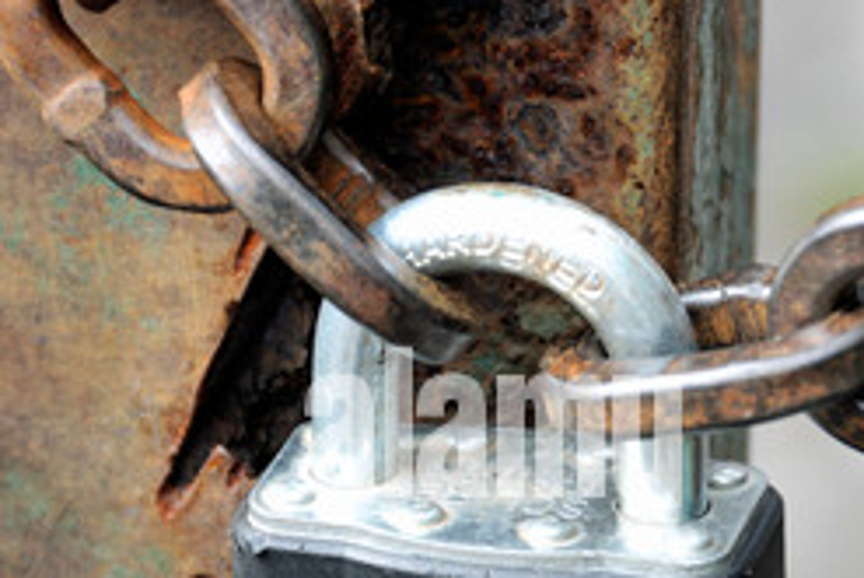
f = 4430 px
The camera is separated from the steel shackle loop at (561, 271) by 45.1 cm.
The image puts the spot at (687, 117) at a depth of 47.9 cm.
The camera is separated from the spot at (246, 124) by 44.2 cm.
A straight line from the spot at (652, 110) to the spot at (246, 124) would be 5.2 cm long.
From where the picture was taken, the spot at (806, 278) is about 43.2 cm away.
